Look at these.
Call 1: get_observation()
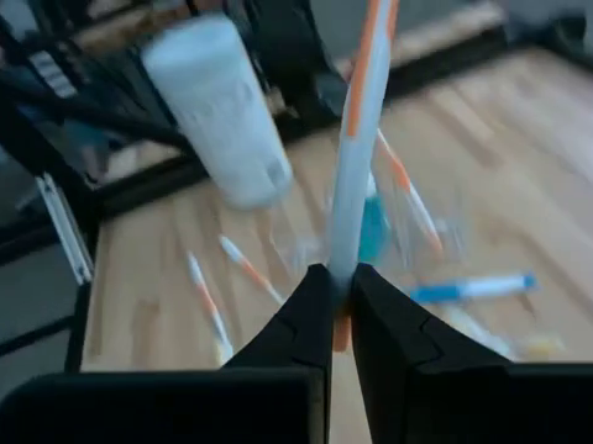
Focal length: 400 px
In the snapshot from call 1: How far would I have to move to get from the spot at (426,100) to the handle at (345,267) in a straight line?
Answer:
Best guess: 55.9 centimeters.
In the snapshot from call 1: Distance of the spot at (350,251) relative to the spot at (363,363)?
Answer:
approx 2.6 centimeters
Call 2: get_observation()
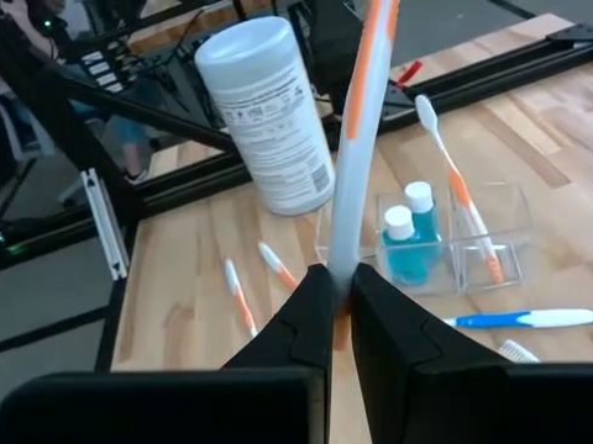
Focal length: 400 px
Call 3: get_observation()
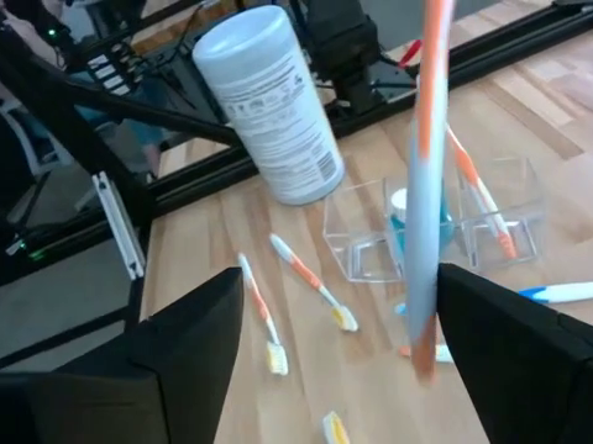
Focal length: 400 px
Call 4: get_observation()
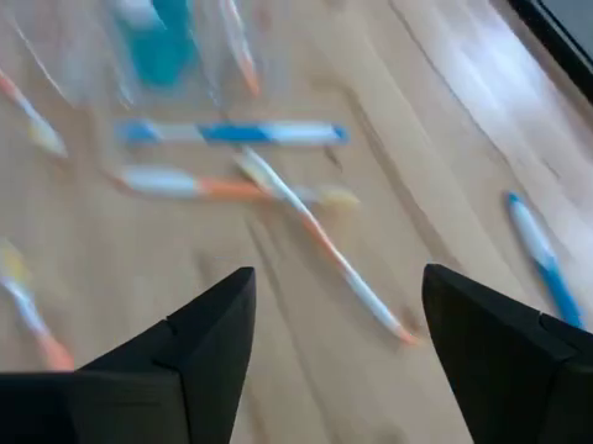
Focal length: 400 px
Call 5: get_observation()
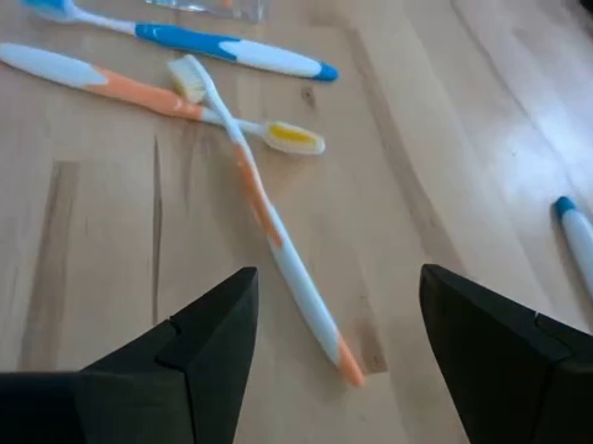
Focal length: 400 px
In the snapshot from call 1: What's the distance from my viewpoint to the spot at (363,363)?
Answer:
It's about 9.2 centimeters away.
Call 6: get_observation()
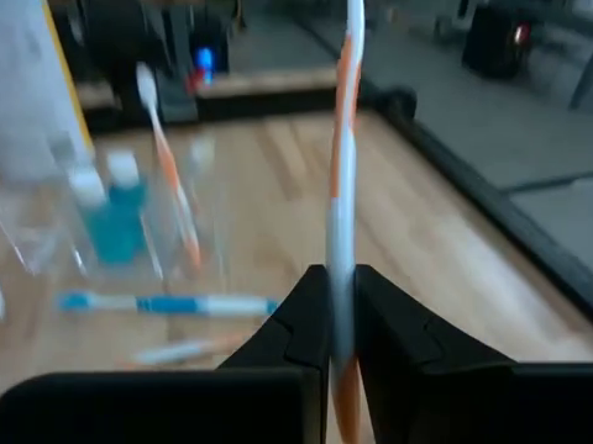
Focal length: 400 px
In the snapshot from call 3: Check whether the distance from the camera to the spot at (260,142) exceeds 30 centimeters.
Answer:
yep
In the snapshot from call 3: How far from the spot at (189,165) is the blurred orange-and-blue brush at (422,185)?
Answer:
Looks like 58.9 centimeters.
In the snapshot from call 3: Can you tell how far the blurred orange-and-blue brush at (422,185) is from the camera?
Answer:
I'd say 10.2 centimeters.
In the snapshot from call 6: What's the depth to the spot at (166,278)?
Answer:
The depth is 36.9 centimeters.
